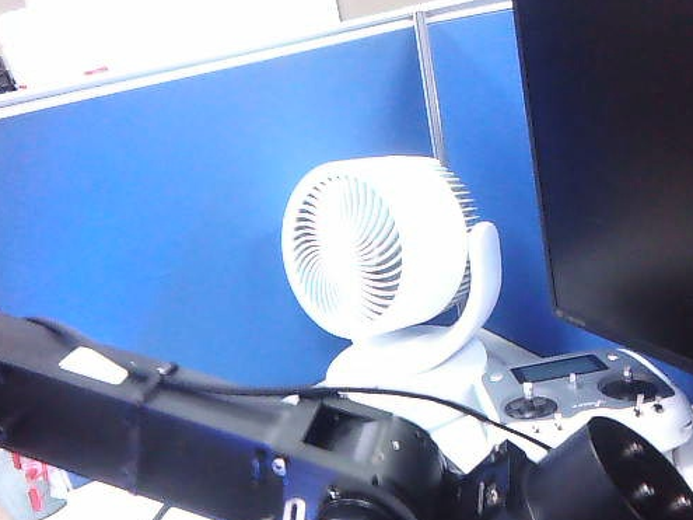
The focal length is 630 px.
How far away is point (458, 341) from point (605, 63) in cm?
40.2

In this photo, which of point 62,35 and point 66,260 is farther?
point 62,35

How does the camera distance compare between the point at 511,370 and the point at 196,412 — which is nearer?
the point at 196,412

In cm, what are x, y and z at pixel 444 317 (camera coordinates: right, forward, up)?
(12.6, 81.4, -7.4)

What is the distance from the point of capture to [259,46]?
0.780 meters

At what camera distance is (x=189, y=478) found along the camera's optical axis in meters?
0.256

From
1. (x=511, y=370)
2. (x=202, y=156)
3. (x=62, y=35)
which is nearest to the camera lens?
(x=511, y=370)

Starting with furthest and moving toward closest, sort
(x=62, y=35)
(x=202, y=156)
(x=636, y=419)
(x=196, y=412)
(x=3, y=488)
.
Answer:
1. (x=62, y=35)
2. (x=3, y=488)
3. (x=202, y=156)
4. (x=636, y=419)
5. (x=196, y=412)

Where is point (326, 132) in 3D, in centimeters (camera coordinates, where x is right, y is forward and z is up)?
(-2.5, 82.7, 16.4)

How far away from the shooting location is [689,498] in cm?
23.6

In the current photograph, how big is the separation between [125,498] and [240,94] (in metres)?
0.477

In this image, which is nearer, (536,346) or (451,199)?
(451,199)

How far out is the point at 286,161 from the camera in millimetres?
809

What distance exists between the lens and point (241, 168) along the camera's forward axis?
0.786 meters

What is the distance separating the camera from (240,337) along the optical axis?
0.812 m

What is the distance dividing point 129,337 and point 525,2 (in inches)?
21.77

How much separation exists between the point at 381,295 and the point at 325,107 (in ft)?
0.907

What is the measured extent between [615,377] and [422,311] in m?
0.209

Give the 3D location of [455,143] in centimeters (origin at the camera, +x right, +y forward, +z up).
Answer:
(14.8, 86.5, 15.7)

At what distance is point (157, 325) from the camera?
76.3 cm

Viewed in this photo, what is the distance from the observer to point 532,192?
2.484ft

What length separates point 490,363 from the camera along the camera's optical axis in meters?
0.812

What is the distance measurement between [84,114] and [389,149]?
1.247 feet
